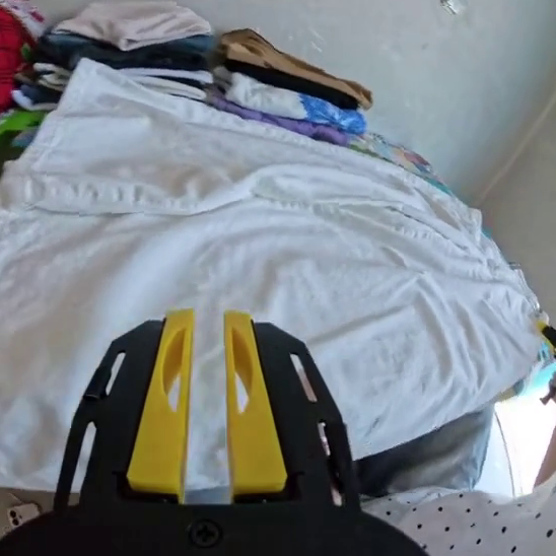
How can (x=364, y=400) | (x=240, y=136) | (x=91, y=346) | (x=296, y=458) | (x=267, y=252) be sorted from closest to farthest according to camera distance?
(x=296, y=458), (x=91, y=346), (x=364, y=400), (x=267, y=252), (x=240, y=136)

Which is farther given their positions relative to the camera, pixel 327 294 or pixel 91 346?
pixel 327 294

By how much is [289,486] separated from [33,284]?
1.069 ft

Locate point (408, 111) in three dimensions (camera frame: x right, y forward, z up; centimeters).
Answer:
(75.1, 139.2, 91.1)

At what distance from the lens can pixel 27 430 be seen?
6.40 inches

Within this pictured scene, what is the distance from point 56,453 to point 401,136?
1.892 meters

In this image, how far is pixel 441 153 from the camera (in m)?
1.661

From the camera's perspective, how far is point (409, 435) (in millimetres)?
403

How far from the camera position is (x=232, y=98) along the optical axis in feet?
2.444

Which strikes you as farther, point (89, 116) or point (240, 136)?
point (240, 136)

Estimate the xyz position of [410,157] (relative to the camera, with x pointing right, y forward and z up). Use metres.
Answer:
(0.721, 1.412, 0.636)

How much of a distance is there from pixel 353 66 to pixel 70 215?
54.62 inches

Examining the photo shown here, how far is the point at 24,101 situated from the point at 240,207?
0.644 meters

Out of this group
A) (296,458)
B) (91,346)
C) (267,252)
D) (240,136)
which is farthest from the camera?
(240,136)

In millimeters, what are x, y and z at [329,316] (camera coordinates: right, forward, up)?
(73, 402, -52)

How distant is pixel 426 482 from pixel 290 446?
2.393ft

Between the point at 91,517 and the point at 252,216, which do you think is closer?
the point at 91,517

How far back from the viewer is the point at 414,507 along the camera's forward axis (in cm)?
35.9

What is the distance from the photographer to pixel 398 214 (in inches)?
24.17

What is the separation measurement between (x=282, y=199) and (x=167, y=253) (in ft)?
0.841

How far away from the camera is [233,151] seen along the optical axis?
0.590 metres

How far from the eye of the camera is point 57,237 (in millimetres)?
284

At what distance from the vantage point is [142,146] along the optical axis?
0.473 metres
